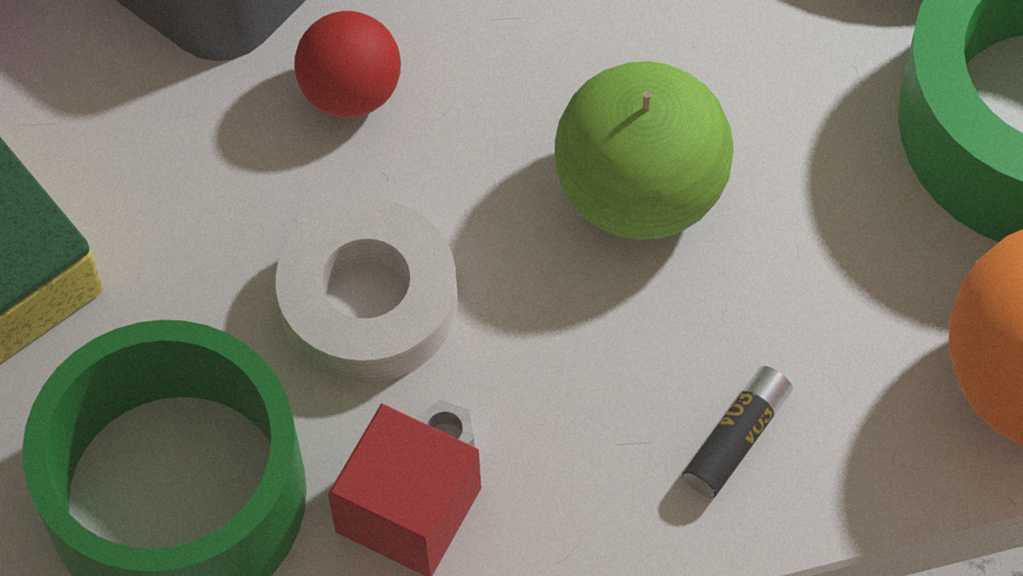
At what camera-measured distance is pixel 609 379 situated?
962 millimetres

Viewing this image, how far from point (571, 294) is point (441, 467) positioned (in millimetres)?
102

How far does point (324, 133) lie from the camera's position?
1.009 metres

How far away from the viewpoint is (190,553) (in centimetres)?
88.4

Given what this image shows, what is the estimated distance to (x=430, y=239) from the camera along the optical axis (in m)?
0.967

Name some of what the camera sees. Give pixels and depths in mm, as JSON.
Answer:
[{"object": "cube", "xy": [405, 490], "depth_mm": 904}, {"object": "battery", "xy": [737, 431], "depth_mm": 937}]

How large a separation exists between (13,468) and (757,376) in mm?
266

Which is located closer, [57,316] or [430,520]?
[430,520]

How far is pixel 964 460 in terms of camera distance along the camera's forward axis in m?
0.946

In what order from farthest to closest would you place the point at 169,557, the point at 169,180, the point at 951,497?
the point at 169,180, the point at 951,497, the point at 169,557

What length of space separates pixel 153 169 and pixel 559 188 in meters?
0.152

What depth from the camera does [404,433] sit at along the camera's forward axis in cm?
91.3

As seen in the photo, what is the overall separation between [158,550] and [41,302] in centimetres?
11.8

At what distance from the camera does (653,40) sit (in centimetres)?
102.5

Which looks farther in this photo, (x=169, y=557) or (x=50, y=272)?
(x=50, y=272)

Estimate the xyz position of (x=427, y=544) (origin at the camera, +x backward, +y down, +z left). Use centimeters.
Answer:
(-90.0, 8.6, 2.8)

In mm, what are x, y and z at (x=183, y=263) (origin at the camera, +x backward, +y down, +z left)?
(-986, -9, 121)

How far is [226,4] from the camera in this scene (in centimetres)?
99.0
